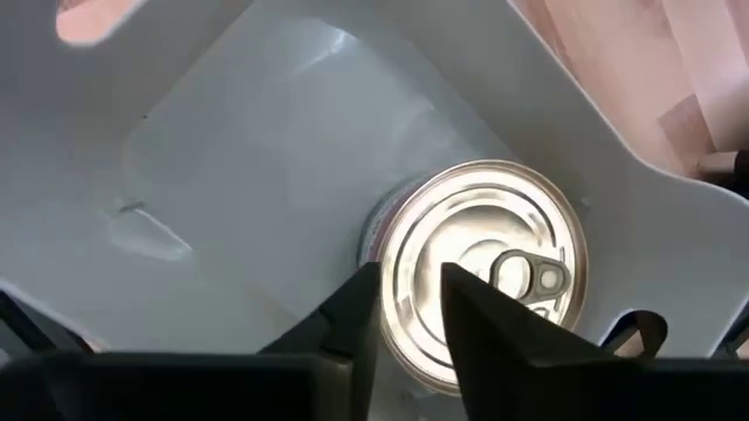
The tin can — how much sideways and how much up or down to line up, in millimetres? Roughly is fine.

right 19 mm and up 13 mm

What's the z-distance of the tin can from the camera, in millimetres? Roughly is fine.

approx. 118 mm

